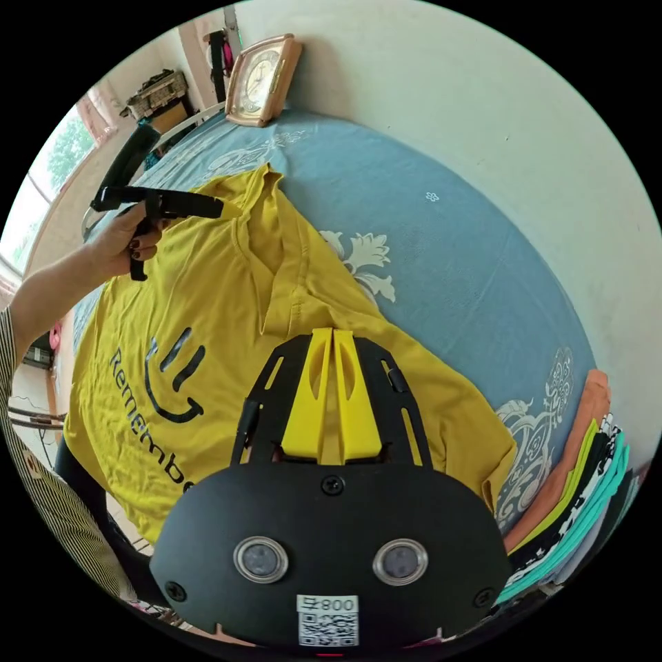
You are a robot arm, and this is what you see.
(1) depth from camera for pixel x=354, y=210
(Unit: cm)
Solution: 25.6
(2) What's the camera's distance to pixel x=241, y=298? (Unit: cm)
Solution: 23.3
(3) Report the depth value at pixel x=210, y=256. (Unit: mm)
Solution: 251
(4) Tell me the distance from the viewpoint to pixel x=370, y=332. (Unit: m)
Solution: 0.207
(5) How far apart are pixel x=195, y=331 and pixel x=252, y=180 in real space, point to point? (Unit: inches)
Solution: 11.4
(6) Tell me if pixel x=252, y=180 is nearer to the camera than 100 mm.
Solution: No.
